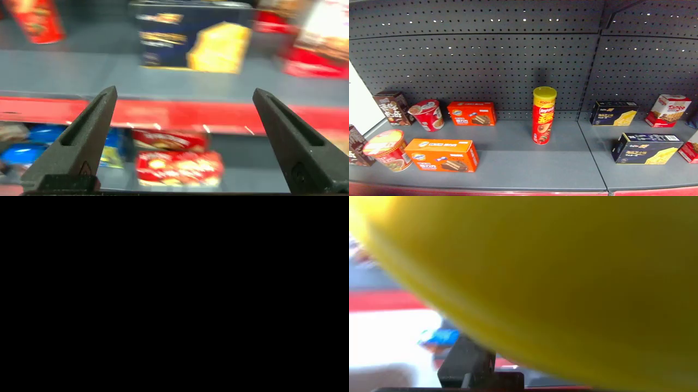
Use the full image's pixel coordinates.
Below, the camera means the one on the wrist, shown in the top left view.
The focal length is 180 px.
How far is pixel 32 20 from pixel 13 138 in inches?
15.15

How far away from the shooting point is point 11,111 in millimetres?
296

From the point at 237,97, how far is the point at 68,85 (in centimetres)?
27.2

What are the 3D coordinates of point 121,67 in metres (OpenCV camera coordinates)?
(-0.095, -0.057, 0.330)

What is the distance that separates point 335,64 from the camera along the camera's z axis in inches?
11.31

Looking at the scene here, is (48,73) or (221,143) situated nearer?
(48,73)

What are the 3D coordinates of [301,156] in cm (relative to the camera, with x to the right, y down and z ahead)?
(5.8, 2.6, 8.0)

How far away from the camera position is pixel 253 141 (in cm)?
64.9

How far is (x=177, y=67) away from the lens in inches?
12.64

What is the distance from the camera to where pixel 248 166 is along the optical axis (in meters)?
0.59

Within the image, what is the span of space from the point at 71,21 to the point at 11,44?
0.15 metres

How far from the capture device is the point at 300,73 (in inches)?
12.07

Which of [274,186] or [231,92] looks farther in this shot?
[274,186]

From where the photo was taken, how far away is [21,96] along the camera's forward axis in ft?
0.93

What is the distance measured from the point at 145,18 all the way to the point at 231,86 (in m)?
0.17

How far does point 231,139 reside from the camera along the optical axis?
65.6cm
